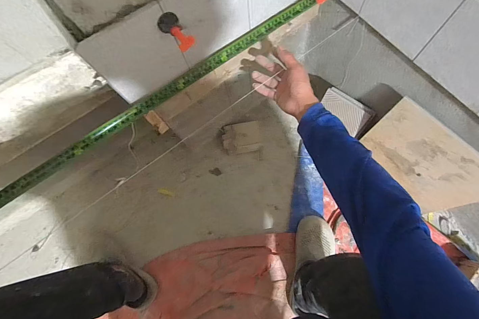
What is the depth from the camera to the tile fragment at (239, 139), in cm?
79.4
